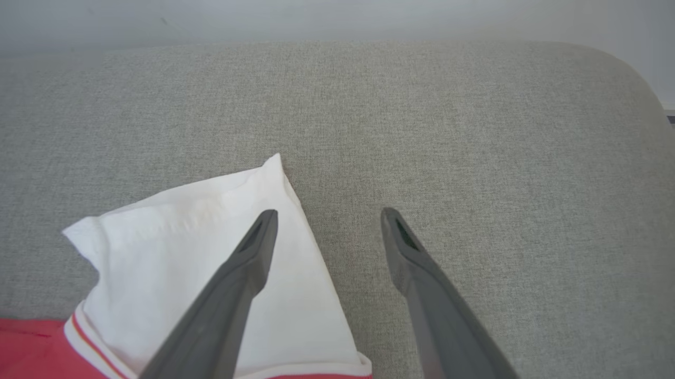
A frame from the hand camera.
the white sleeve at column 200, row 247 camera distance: 14 cm
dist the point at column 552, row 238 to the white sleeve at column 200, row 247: 22 cm
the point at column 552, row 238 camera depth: 16 cm
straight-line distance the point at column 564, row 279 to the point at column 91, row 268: 28 cm
